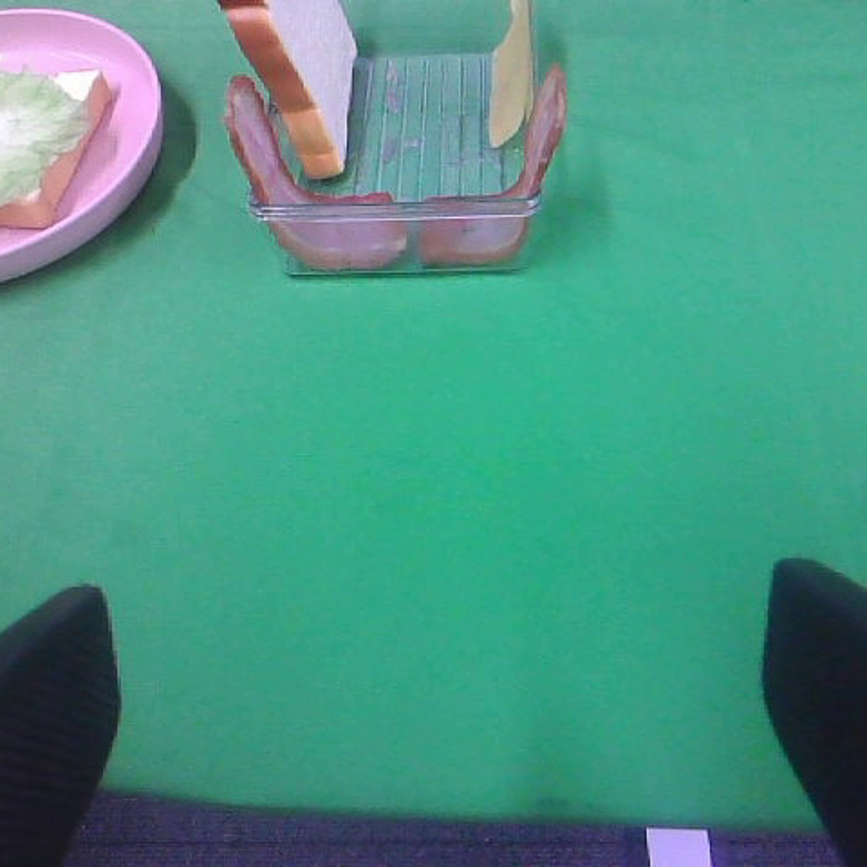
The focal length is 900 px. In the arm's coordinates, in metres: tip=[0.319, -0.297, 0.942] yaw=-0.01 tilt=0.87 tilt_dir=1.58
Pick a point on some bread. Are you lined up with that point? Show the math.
Bread: pixel (300, 46)
Where the gripper would land, going straight down: (422, 796)
Error right in the image ≈ -0.057 m
Error up in the image ≈ 0.325 m
Image right, in the arm's axes = (cos(yaw), sin(yaw)) = (cos(-0.01), sin(-0.01)) = (1.000, -0.010)
Image up, in the arm's axes = (-sin(yaw), cos(yaw)) = (0.010, 1.000)
Move = error right × image right + error up × image up = -0.057 × (1.000, -0.010) + 0.325 × (0.010, 1.000) = (-0.054, 0.326) m
Goal = tip + move = (0.319, -0.297) + (-0.054, 0.326) = (0.265, 0.029) m
Length of the move = √((-0.054)² + 0.326²) = 0.330 m
Lined up (within 0.02 m)? 0.330 ≥ 0.02, so no
